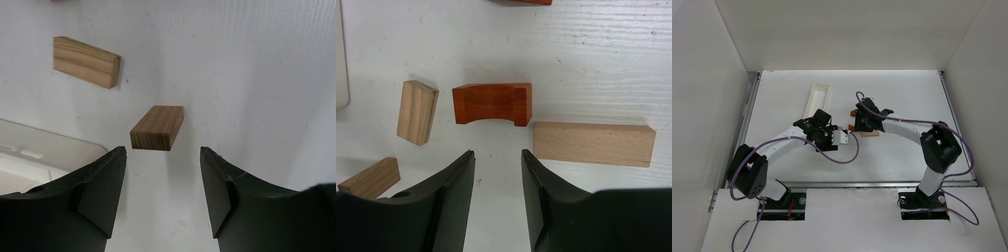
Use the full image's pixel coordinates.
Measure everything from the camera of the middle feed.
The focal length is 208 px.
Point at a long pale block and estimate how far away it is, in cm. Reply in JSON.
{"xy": [593, 143], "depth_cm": 16.3}
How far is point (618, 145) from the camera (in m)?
0.160
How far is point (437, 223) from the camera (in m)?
0.066
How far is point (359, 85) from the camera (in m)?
0.222
